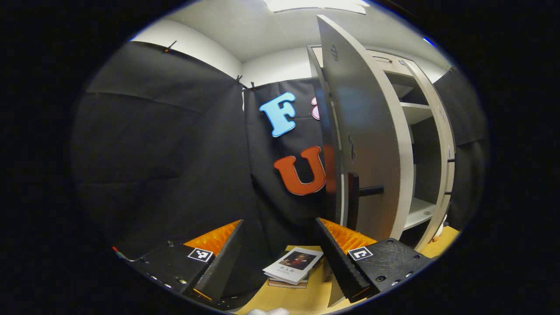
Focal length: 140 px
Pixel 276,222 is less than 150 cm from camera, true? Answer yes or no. Yes.
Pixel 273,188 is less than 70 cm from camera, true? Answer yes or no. No.
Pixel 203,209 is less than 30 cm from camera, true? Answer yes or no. No.
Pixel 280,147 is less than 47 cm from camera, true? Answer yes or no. No.
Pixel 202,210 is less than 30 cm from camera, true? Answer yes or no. No.
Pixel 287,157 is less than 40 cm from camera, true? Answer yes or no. No.
